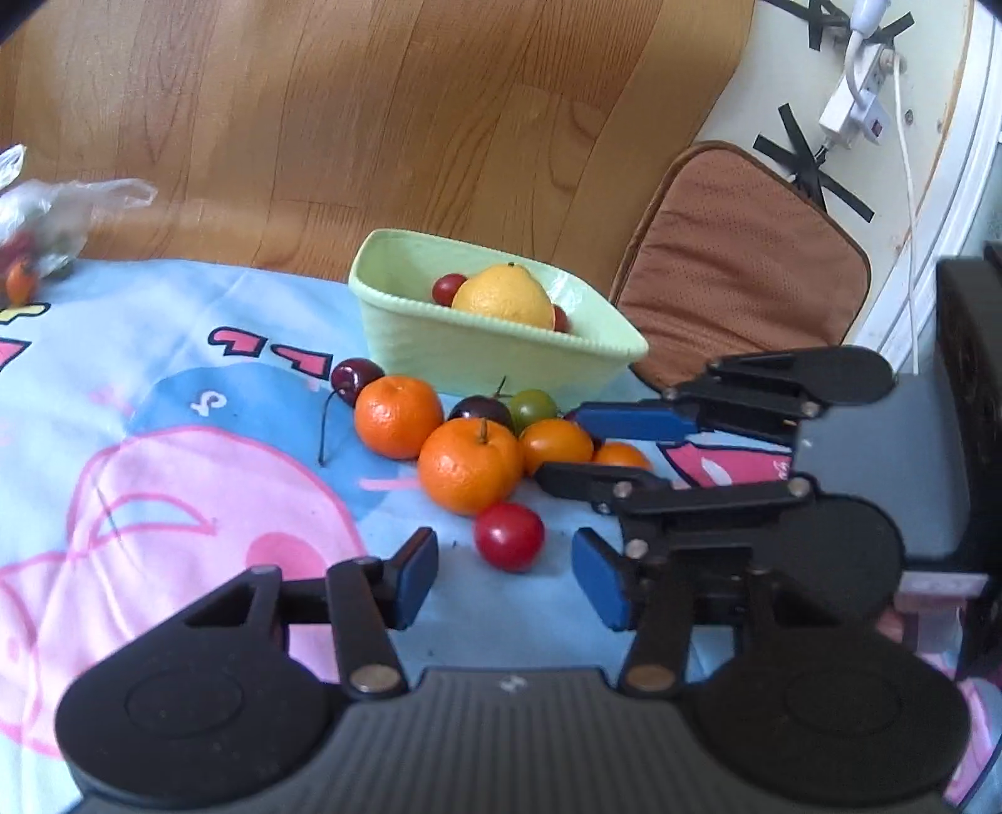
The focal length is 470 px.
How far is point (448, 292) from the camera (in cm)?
33.0
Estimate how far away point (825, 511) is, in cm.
11.7
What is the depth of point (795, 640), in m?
0.060
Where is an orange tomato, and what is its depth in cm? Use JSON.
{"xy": [555, 445], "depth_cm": 19.5}
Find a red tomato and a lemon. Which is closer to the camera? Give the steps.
Red tomato: pixel (509, 536), depth ≈ 16.0 cm
Lemon: pixel (505, 304), depth ≈ 26.2 cm
Depths: 16.0 < 26.2
Closer to the camera: red tomato
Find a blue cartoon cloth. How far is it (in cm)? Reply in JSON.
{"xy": [157, 351], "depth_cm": 19.6}
